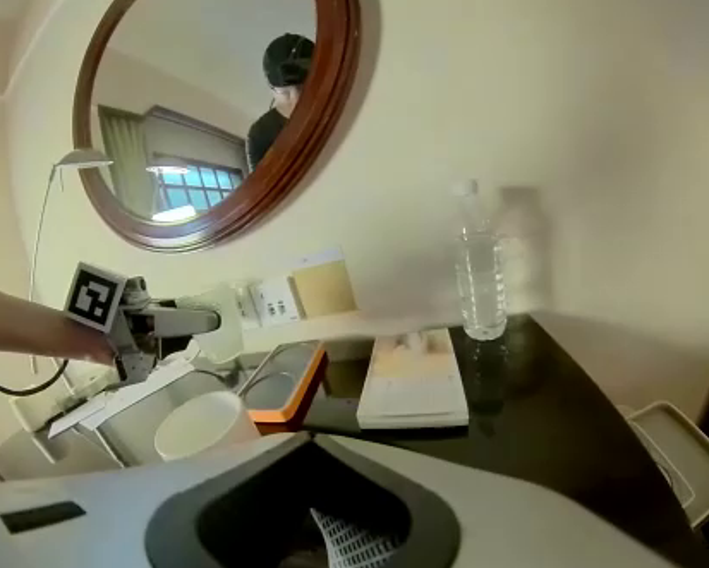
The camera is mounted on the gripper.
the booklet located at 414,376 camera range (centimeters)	30.1
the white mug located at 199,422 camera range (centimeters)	18.8
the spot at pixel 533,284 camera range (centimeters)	39.5
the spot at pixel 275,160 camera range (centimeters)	38.6
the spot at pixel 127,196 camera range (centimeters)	47.2
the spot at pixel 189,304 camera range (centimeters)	27.7
